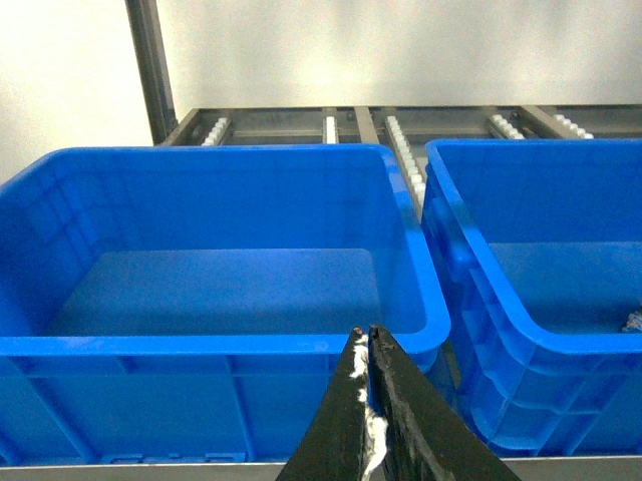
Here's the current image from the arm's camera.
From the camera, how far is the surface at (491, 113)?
Roughly 1104mm.

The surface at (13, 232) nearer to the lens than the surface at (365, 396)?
No.

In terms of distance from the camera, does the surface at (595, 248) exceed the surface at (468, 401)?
Yes.

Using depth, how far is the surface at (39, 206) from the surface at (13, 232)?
Roughly 48mm.

